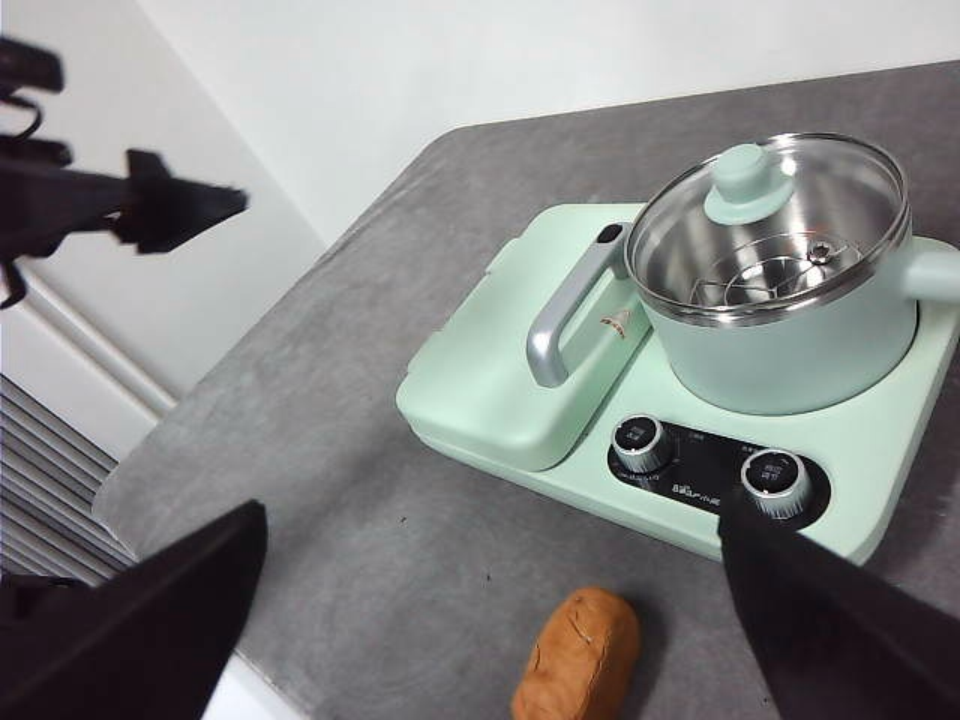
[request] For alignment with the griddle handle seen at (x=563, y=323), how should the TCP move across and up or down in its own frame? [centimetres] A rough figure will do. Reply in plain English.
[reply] The alignment correction needed for the griddle handle seen at (x=563, y=323) in gripper coordinates is 5 centimeters right and 7 centimeters down.
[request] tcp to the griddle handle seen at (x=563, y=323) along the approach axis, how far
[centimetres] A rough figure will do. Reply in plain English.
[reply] For the fingertips to be even with the griddle handle seen at (x=563, y=323), the arm must advance 33 centimeters.
